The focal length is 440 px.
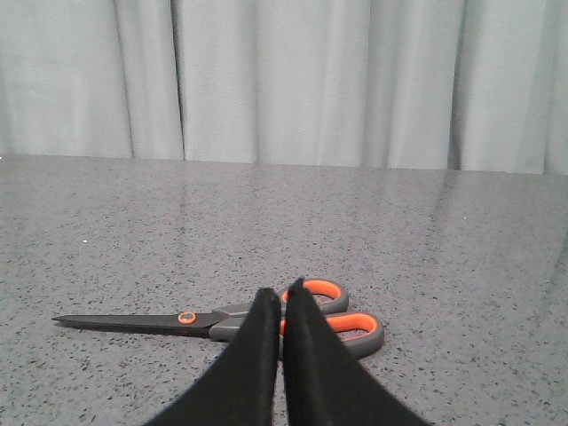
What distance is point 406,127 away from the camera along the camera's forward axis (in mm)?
639

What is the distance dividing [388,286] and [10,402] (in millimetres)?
246

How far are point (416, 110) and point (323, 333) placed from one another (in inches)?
23.27

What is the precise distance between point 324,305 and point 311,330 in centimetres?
21.1

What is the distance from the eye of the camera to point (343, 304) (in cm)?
29.7

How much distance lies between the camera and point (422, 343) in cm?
27.4

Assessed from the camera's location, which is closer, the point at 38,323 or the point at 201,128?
the point at 38,323

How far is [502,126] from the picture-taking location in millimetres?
651

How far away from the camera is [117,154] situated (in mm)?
621

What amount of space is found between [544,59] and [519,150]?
0.427 ft

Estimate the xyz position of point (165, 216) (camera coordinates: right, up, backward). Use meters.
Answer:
(-0.119, -0.021, -0.436)

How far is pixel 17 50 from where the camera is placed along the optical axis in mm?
576

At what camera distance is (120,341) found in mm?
260

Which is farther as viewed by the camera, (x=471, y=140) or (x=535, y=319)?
(x=471, y=140)

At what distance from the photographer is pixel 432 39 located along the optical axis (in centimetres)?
59.8

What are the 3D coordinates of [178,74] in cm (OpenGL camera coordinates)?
(-14.2, 16.3, -59.1)

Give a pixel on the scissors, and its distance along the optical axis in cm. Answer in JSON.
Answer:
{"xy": [230, 319], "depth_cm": 26.7}

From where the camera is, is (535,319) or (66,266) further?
(66,266)
